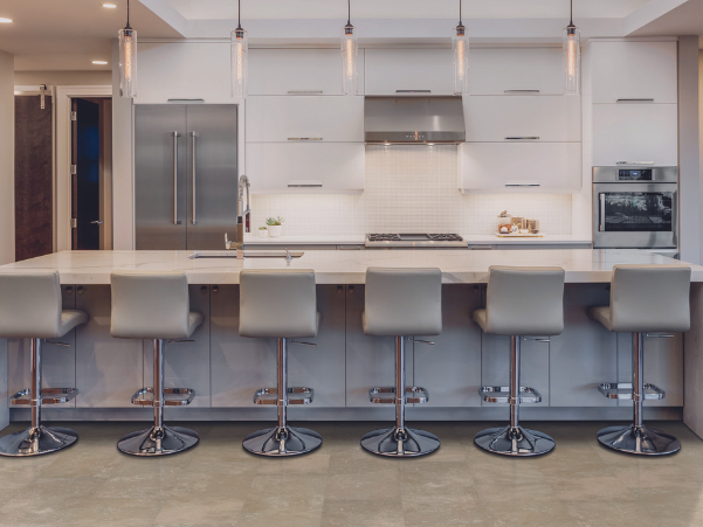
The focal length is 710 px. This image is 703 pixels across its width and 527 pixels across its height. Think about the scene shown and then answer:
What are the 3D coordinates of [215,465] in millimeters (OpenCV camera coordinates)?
(-651, 971, 3412)

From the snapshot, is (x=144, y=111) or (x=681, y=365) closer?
(x=681, y=365)

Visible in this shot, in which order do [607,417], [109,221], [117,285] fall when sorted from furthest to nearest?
[109,221]
[607,417]
[117,285]

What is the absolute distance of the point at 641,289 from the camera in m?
3.45

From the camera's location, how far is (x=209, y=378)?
3930 mm

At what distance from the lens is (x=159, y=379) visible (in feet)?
11.9

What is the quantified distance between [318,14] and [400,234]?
2.10 m

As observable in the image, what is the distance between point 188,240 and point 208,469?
3.11 meters

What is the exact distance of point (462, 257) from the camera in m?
4.20

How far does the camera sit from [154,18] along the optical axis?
5307 millimetres

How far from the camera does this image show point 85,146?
831cm

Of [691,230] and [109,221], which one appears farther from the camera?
[109,221]

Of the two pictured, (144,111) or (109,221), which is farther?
(109,221)

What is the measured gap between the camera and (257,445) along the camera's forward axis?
362 cm

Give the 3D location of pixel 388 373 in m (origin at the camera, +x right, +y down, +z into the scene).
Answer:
(0.21, 0.61, 3.93)

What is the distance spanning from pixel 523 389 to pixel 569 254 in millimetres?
1061

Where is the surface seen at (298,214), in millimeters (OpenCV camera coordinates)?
(-497, -464, 6708)

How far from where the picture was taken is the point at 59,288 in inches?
135

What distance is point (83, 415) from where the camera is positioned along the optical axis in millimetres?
4054

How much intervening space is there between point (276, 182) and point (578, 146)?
2662mm

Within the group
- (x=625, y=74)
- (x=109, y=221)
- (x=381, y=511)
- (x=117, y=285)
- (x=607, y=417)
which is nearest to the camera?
(x=381, y=511)

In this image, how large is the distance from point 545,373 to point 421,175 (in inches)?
122

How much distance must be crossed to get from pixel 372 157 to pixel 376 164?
74 millimetres
